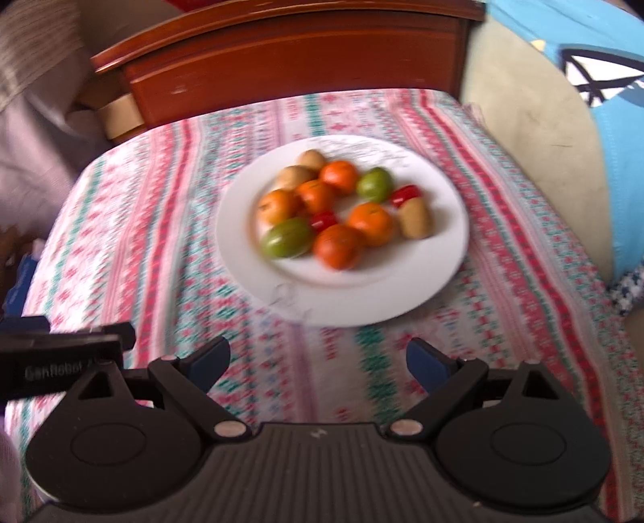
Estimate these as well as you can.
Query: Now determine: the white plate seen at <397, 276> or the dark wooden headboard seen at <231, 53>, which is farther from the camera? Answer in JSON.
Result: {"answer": "dark wooden headboard"}
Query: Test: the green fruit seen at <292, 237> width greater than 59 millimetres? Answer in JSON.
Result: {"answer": false}
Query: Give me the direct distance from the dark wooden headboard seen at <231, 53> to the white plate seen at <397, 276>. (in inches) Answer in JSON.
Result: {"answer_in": 12.4}
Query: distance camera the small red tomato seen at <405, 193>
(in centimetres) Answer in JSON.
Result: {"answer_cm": 22.8}
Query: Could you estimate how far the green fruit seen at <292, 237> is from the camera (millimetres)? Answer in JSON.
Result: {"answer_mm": 205}
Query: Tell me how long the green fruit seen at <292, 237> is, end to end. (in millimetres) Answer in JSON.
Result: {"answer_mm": 38}
